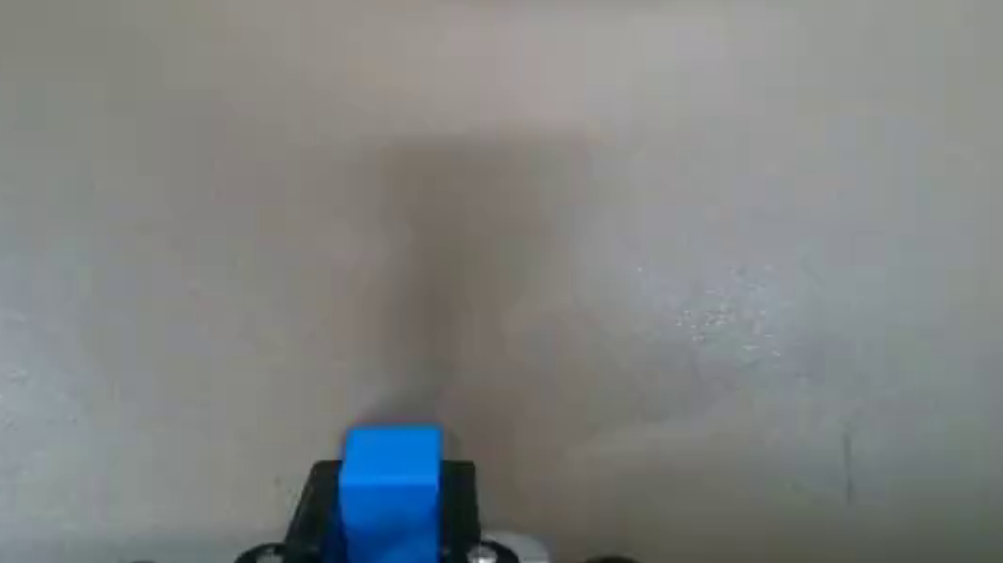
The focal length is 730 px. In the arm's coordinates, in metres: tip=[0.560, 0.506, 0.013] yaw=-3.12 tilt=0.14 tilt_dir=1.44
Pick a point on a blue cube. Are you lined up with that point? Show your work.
Blue cube: at (392, 481)
Spot straight below the gripper: (398, 492)
Gap right in the image ~ 0.000 m
Gap up in the image ~ 0.015 m
Image right, in the arm's axes = (cos(yaw), sin(yaw)) = (cos(-3.12), sin(-3.12)) = (-1.000, -0.022)
Image up, in the arm's axes = (-sin(yaw), cos(yaw)) = (0.022, -1.000)
Move = gap right * image right + gap up * image up = 0.000 * (-1.000, -0.022) + 0.015 * (0.022, -1.000) = (0.000, -0.015) m
Goal = tip + move = (0.560, 0.506) + (0.000, -0.015) = (0.560, 0.491) m
Distance to move = sqrt(0.000**2 + (-0.015)**2) = 0.015 m
Lined up (within 0.02 m)? 0.015 < 0.02, so yes
